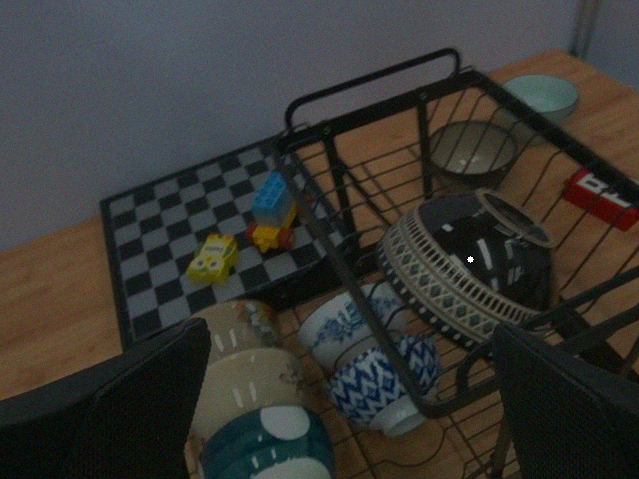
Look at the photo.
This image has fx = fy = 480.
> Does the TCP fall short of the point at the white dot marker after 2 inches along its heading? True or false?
true
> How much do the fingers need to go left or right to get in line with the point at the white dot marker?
right by 2.4 inches
